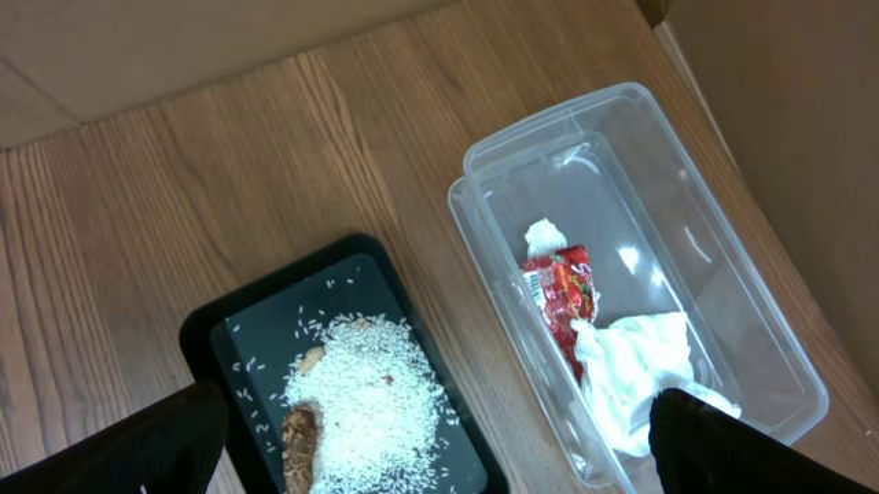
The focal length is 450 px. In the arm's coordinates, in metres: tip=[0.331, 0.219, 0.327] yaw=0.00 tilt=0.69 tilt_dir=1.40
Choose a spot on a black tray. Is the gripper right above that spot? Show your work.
Black tray: at (242, 328)
Where the gripper would land: (388, 362)
Offset right in the picture: about -0.133 m
Offset up in the picture: about 0.028 m
Picture right, in the arm's axes = (cos(yaw), sin(yaw)) = (cos(0.00), sin(0.00)) = (1.000, 0.000)
Picture up, in the arm's axes = (-sin(yaw), cos(yaw)) = (0.000, 1.000)
Move = offset right * picture right + offset up * picture up = -0.133 * (1.000, 0.000) + 0.028 * (0.000, 1.000) = (-0.133, 0.028) m
Goal = tip + move = (0.331, 0.219) + (-0.133, 0.028) = (0.198, 0.247) m
Distance to move = sqrt((-0.133)^2 + 0.028^2) = 0.136 m
Lined up (within 0.02 m)? 0.136 >= 0.02, so no
